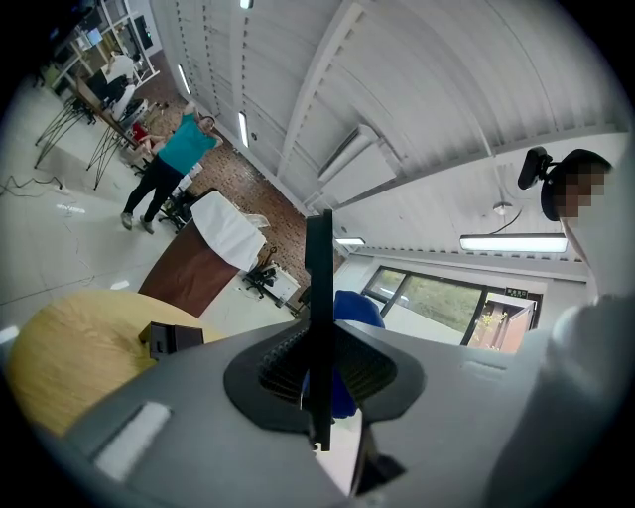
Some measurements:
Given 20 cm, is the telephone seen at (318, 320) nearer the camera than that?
Yep.
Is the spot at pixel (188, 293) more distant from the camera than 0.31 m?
Yep.
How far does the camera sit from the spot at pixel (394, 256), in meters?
3.340 m.
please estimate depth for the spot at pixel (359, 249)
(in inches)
186.6 in.
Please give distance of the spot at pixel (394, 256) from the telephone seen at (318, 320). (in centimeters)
369.1 cm.
